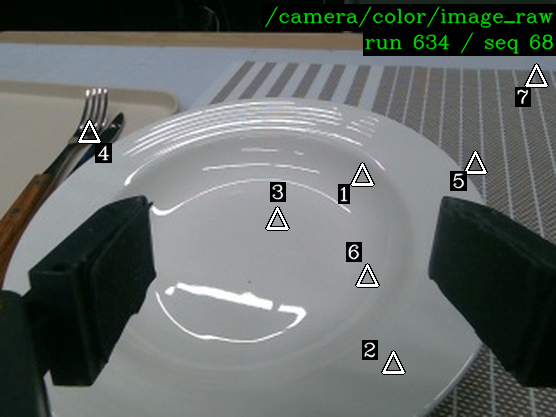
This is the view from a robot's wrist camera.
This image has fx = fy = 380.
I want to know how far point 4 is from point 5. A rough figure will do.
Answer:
approximately 286 millimetres
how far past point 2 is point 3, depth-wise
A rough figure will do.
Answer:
approximately 84 millimetres
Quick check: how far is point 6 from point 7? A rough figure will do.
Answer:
approximately 252 millimetres
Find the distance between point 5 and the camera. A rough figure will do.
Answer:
approximately 240 millimetres
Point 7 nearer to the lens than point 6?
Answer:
no
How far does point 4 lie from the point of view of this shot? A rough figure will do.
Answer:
approximately 302 millimetres
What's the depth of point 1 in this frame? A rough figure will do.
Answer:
approximately 205 millimetres
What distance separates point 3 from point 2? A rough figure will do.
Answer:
approximately 103 millimetres
